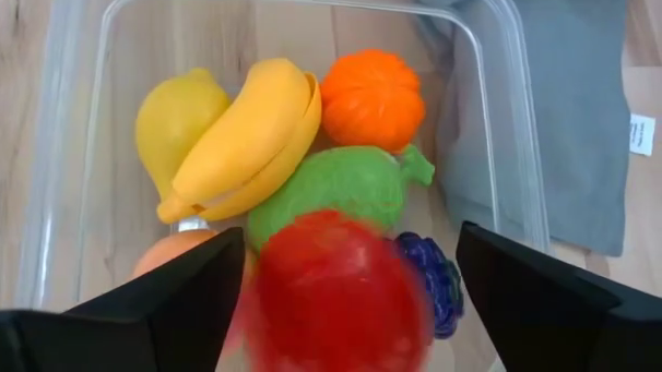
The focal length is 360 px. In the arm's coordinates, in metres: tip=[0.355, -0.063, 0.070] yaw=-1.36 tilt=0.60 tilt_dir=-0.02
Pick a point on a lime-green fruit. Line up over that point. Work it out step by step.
Lime-green fruit: pixel (334, 187)
Where the gripper would land: (348, 241)
Gap right in the picture ≈ 0.001 m
Gap up in the picture ≈ 0.022 m
Picture right, in the arm's axes = (cos(yaw), sin(yaw)) = (cos(-1.36), sin(-1.36)) = (0.209, -0.978)
Picture up, in the arm's axes = (-sin(yaw), cos(yaw)) = (0.978, 0.209)
Move = gap right × picture right + gap up × picture up = 0.001 × (0.209, -0.978) + 0.022 × (0.978, 0.209) = (0.022, 0.004) m
Goal = tip + move = (0.355, -0.063) + (0.022, 0.004) = (0.377, -0.059) m
Distance to move = √(0.022² + 0.004²) = 0.022 m
Already lined up (within 0.02 m)? 0.022 ≥ 0.02, so no
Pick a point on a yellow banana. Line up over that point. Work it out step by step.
Yellow banana: pixel (249, 140)
Where the gripper would land: (348, 241)
Gap right in the picture ≈ -0.032 m
Gap up in the picture ≈ 0.034 m
Picture right, in the arm's axes = (cos(yaw), sin(yaw)) = (cos(-1.36), sin(-1.36)) = (0.209, -0.978)
Picture up, in the arm's axes = (-sin(yaw), cos(yaw)) = (0.978, 0.209)
Move = gap right × picture right + gap up × picture up = -0.032 × (0.209, -0.978) + 0.034 × (0.978, 0.209) = (0.027, 0.038) m
Goal = tip + move = (0.355, -0.063) + (0.027, 0.038) = (0.382, -0.025) m
Distance to move = √(0.027² + 0.038²) = 0.047 m
Already lined up (within 0.02 m)? 0.047 ≥ 0.02, so no
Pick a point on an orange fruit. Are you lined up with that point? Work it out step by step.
Orange fruit: pixel (373, 95)
Where the gripper would land: (348, 241)
Gap right in the picture ≈ 0.020 m
Gap up in the picture ≈ 0.066 m
Picture right, in the arm's axes = (cos(yaw), sin(yaw)) = (cos(-1.36), sin(-1.36)) = (0.209, -0.978)
Picture up, in the arm's axes = (-sin(yaw), cos(yaw)) = (0.978, 0.209)
Move = gap right × picture right + gap up × picture up = 0.020 × (0.209, -0.978) + 0.066 × (0.978, 0.209) = (0.069, -0.006) m
Goal = tip + move = (0.355, -0.063) + (0.069, -0.006) = (0.424, -0.069) m
Distance to move = √(0.069² + (-0.006)²) = 0.069 m
Lined up (within 0.02 m)? 0.069 ≥ 0.02, so no
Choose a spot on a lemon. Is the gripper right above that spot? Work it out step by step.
Lemon: pixel (170, 117)
Where the gripper would land: (348, 241)
Gap right in the picture ≈ -0.064 m
Gap up in the picture ≈ 0.050 m
Picture right, in the arm's axes = (cos(yaw), sin(yaw)) = (cos(-1.36), sin(-1.36)) = (0.209, -0.978)
Picture up, in the arm's axes = (-sin(yaw), cos(yaw)) = (0.978, 0.209)
Move = gap right × picture right + gap up × picture up = -0.064 × (0.209, -0.978) + 0.050 × (0.978, 0.209) = (0.036, 0.073) m
Goal = tip + move = (0.355, -0.063) + (0.036, 0.073) = (0.391, 0.010) m
Distance to move = √(0.036² + 0.073²) = 0.081 m
Lined up (within 0.02 m)? 0.081 ≥ 0.02, so no
